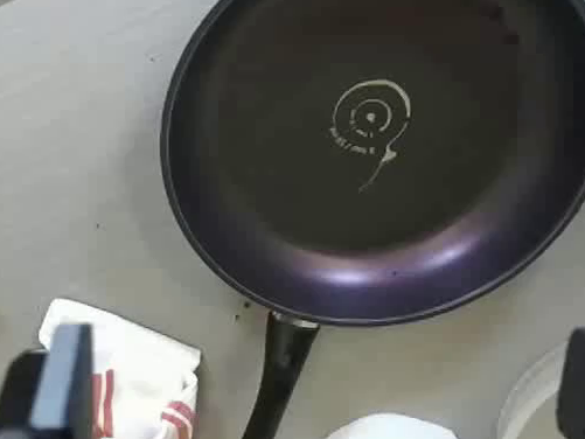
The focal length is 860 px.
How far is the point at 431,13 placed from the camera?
0.63 meters

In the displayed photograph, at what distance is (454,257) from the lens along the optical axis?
2.327 feet

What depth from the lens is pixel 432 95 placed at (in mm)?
664

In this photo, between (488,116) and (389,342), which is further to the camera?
(389,342)

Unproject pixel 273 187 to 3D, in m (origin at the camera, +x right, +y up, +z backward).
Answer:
(-0.016, 0.025, -0.692)

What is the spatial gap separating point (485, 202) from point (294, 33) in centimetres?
20.5

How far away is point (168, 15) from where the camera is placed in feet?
2.04

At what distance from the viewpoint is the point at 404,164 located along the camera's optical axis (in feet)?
2.26

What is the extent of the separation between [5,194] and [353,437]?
386 mm

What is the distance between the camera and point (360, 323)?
69.7cm

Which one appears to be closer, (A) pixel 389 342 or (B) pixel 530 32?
(B) pixel 530 32

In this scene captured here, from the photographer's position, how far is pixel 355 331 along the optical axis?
30.21 inches

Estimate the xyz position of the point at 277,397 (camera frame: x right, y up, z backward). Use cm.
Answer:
(-1.3, -14.6, -69.9)

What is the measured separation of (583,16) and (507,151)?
12.3 cm

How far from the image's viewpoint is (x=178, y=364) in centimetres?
74.5

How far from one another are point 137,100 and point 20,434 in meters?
0.56

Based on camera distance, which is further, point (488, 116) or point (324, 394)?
point (324, 394)

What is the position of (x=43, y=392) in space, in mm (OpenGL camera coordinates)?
(-38, -26, -125)

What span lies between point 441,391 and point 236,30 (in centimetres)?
39.3

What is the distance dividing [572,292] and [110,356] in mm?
397

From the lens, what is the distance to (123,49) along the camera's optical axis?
62.9 centimetres
